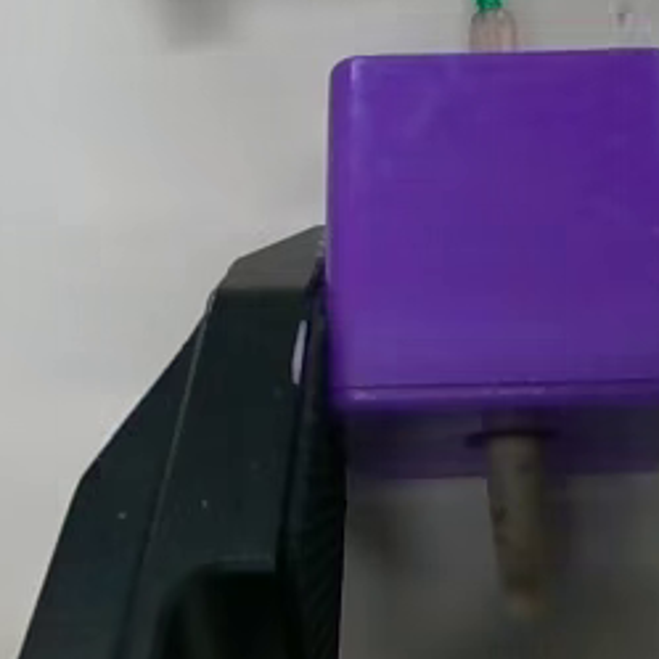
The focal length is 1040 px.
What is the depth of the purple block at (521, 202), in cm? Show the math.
True span ≈ 2.9 cm
Endpoints: (517, 55), (529, 428)
Span in pixels = √((529 − 517)² + (428 − 55)²) = 373 px
Distance = focal length × true span ÷ span in pixels = 1040 × 2.9 ÷ 373 = 8.1 cm
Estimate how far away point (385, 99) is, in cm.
8.3
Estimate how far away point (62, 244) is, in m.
0.105
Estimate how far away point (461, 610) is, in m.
0.086
